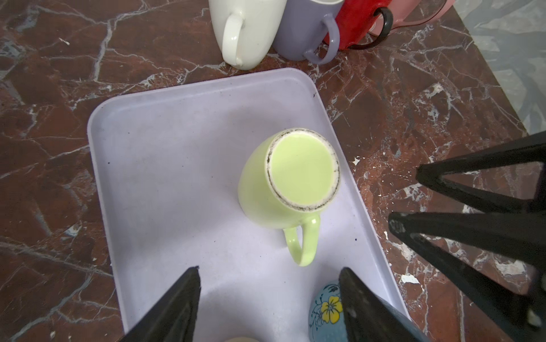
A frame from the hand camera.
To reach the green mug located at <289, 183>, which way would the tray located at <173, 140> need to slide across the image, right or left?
right
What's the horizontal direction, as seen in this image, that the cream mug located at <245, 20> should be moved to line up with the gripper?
right
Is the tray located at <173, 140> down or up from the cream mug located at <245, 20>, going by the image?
down
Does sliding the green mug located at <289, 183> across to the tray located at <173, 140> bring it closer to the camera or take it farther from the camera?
farther
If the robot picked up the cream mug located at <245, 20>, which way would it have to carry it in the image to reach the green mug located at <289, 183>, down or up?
down
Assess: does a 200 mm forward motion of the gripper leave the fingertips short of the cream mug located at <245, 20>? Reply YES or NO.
NO
